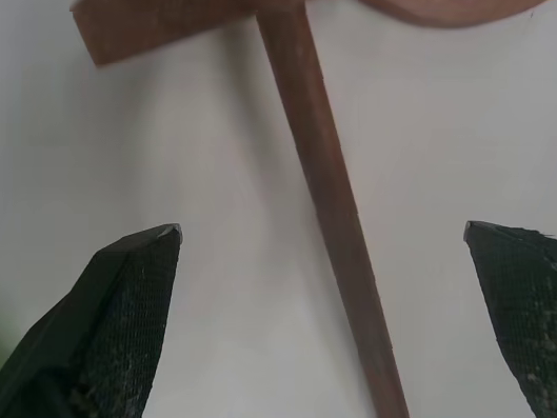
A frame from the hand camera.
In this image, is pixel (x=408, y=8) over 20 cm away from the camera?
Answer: No
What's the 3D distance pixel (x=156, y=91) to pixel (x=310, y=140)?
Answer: 6.1 cm
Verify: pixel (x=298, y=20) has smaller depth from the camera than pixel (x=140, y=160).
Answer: Yes
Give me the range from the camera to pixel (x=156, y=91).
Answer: 14.4 cm
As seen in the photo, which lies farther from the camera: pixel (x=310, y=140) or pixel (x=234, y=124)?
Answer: Pixel (x=234, y=124)
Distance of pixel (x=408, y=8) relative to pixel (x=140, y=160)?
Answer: 10.8 cm
